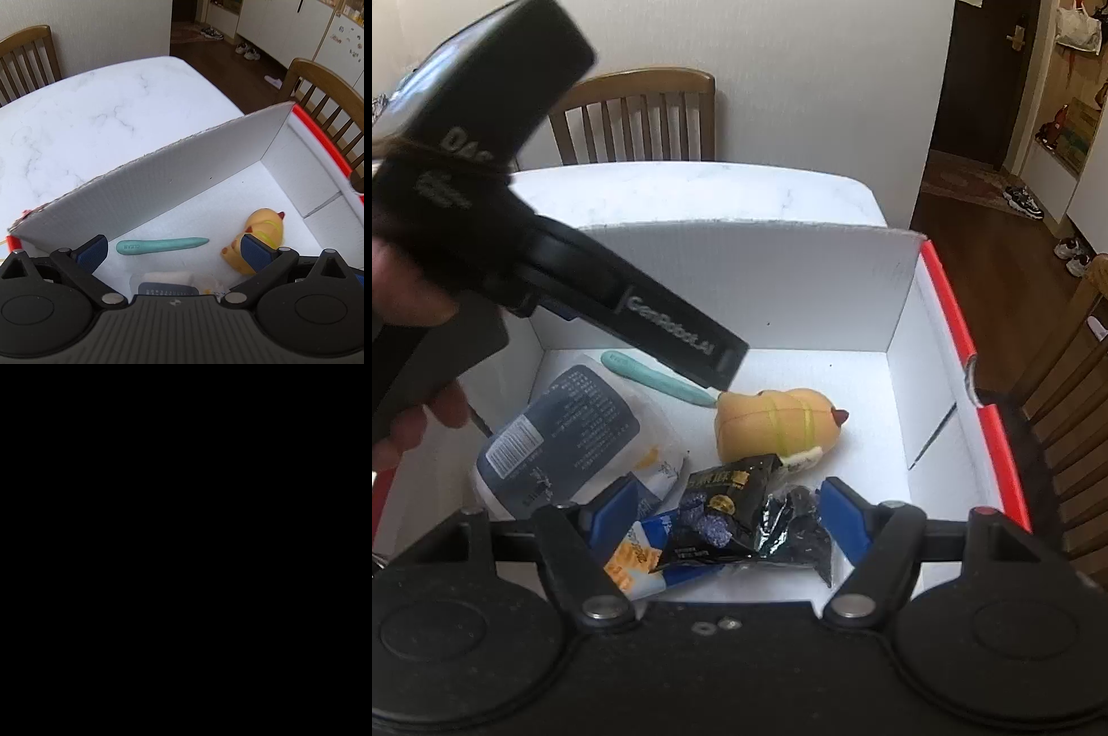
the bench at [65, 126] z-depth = 27.7 cm.
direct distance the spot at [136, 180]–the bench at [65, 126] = 21.5 cm.
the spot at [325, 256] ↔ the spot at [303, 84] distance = 195.6 cm.
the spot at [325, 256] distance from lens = 8.0 cm.
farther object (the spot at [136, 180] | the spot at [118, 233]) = The spot at [118, 233].
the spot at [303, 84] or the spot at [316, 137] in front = The spot at [316, 137].
